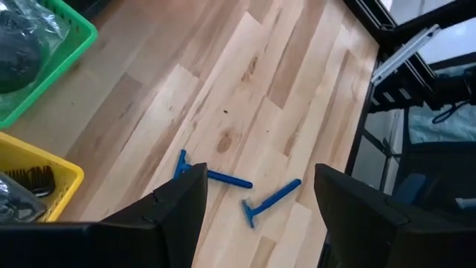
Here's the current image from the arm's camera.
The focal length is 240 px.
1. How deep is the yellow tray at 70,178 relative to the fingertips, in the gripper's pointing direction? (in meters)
Roughly 0.086 m ahead of the tips.
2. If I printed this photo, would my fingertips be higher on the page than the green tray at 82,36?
No.
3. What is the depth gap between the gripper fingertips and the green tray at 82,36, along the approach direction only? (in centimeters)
Roughly 14.2 cm ahead of the tips.
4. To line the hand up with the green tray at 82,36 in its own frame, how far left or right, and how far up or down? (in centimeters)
Shift 15.6 cm left and 6.6 cm up.
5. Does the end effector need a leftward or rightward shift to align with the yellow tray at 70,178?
The yellow tray at 70,178? left.
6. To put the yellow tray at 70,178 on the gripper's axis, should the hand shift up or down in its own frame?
You'd move down.
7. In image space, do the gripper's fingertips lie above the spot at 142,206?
Yes.
